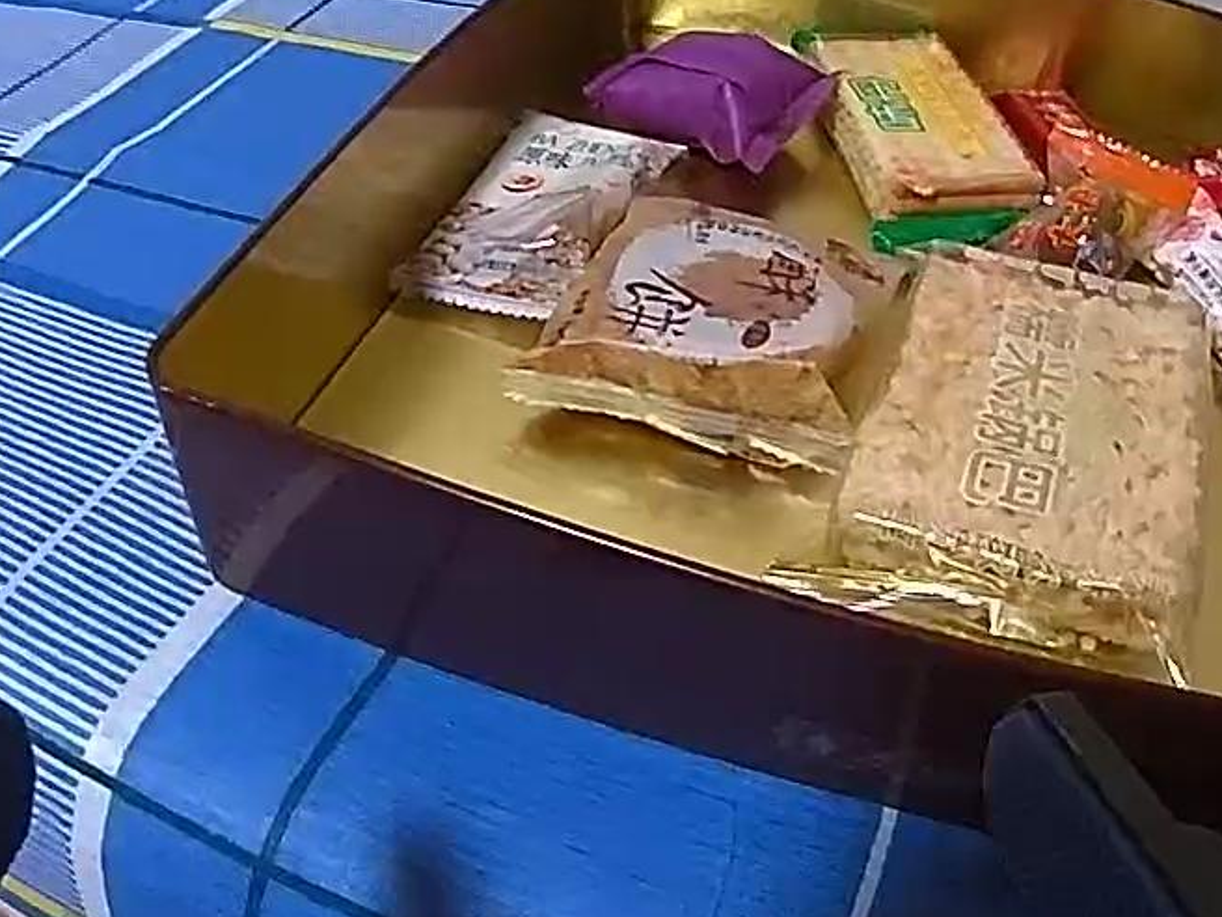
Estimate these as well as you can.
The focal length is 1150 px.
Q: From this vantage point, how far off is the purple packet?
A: 0.313 m
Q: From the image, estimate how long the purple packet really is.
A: 0.058 m
